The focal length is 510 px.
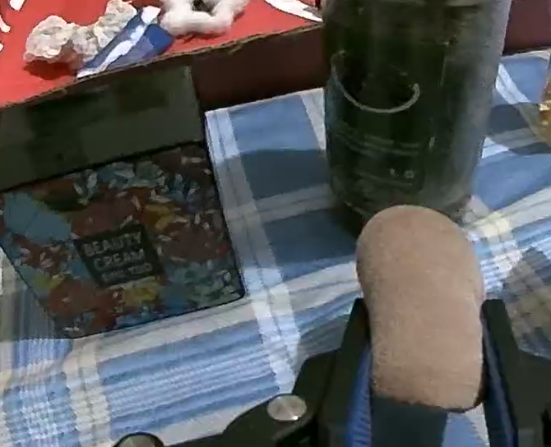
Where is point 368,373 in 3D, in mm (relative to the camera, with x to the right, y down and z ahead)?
(17, 30, 95)

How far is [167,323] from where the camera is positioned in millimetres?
162

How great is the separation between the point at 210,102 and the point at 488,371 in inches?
7.20

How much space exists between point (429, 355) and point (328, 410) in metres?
0.024

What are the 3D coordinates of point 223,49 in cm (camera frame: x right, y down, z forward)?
(-2.6, -7.4, 21.2)

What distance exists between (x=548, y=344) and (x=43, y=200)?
0.152 m

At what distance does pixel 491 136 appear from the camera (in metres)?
0.214

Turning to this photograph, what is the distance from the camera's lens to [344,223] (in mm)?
186

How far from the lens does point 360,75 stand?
0.452ft

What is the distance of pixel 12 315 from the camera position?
0.170 meters

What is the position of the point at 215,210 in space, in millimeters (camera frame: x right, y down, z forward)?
(-17, -3, 139)

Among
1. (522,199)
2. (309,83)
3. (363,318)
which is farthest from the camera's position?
(309,83)

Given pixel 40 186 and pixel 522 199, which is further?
pixel 522 199

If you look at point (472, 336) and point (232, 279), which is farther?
point (232, 279)

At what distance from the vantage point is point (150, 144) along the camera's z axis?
12.4 cm

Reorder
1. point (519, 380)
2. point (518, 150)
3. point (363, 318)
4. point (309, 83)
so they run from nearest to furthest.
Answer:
point (519, 380)
point (363, 318)
point (518, 150)
point (309, 83)

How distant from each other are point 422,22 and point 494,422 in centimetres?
9.7

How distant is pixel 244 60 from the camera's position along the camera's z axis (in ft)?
0.723

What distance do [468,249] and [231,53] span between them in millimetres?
146

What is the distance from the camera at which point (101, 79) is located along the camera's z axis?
7.83 inches

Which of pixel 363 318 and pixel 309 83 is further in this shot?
pixel 309 83

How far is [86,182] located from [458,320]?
0.310 ft

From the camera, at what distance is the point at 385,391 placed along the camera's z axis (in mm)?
94
